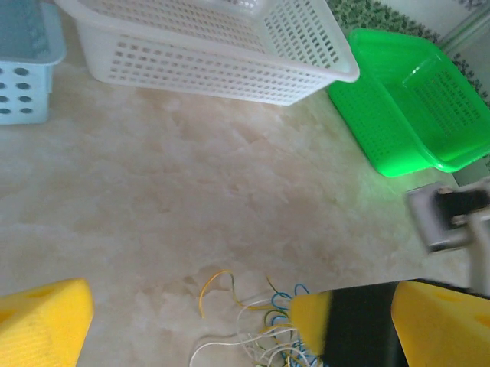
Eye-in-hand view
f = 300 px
Q: Along the approach vector, what's the offset from the TCP to the blue basket at (x=19, y=30) (millimeters)? No need to be exact. Leave out the unit.
A: 265
Q: how far forward must the claw go to be level with the white basket at (x=240, y=57)
Give it in millimeters. No need to be exact. Leave out the unit.
A: 251
Q: Operator check: the blue basket at (x=19, y=30) left or right of TCP?
A: left
Q: If I wanted my jaws lined up with the white basket at (x=240, y=57), how far would I slide sideways (millimeters)? No need to be exact.
A: left: 2
Q: Report the blue basket at (x=19, y=30)'s offset above or below the gripper's aim line in the tool frame. Give it in millimeters. No need to be exact.
A: up: 81
